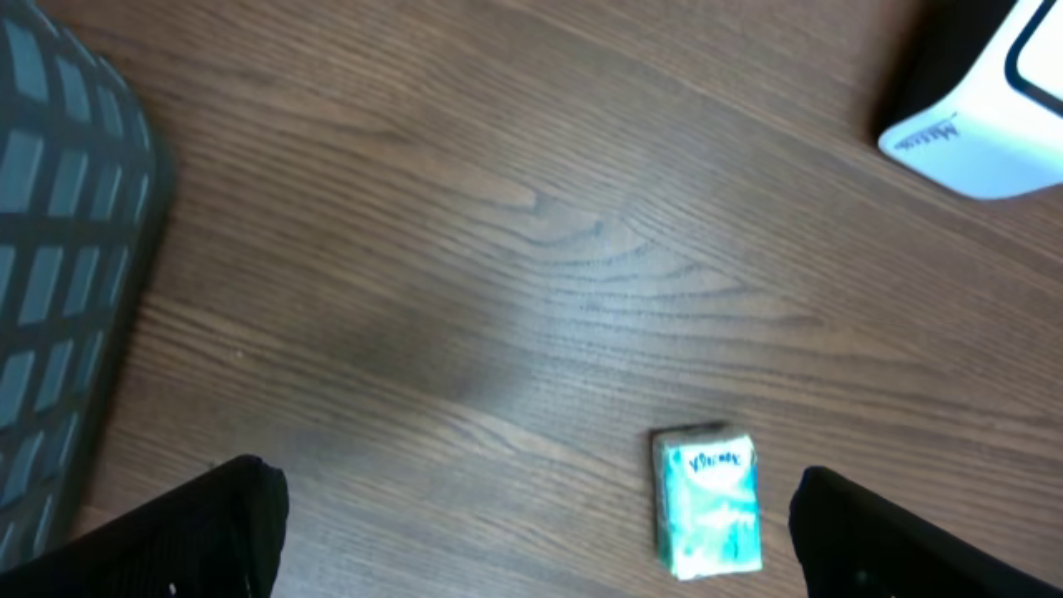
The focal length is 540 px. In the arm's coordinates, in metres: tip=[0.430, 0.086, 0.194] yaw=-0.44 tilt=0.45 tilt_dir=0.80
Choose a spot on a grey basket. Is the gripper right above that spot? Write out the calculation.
Grey basket: at (87, 171)
Where the gripper would land: (475, 350)
Error right in the picture: about -0.138 m
Error up in the picture: about 0.074 m
Picture right, in the arm's axes = (cos(yaw), sin(yaw)) = (cos(-0.44), sin(-0.44)) = (0.905, -0.426)
Picture up, in the arm's axes = (-sin(yaw), cos(yaw)) = (0.426, 0.905)
Move = error right * picture right + error up * picture up = -0.138 * (0.905, -0.426) + 0.074 * (0.426, 0.905) = (-0.093, 0.126) m
Goal = tip + move = (0.430, 0.086) + (-0.093, 0.126) = (0.337, 0.212) m
Distance to move = sqrt((-0.093)^2 + 0.126^2) = 0.157 m
Lined up (within 0.02 m)? 0.157 >= 0.02, so no
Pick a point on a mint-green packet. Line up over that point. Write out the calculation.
Mint-green packet: at (703, 455)
Where the gripper would land: (475, 350)
Error right in the picture: about 0.119 m
Error up in the picture: about -0.055 m
Picture right, in the arm's axes = (cos(yaw), sin(yaw)) = (cos(-0.44), sin(-0.44)) = (0.905, -0.426)
Picture up, in the arm's axes = (-sin(yaw), cos(yaw)) = (0.426, 0.905)
Move = error right * picture right + error up * picture up = 0.119 * (0.905, -0.426) + (-0.055) * (0.426, 0.905) = (0.084, -0.100) m
Goal = tip + move = (0.430, 0.086) + (0.084, -0.100) = (0.514, -0.014) m
Distance to move = sqrt(0.084^2 + (-0.100)^2) = 0.131 m
Lined up before the move (within 0.02 m)? 0.131 >= 0.02, so no
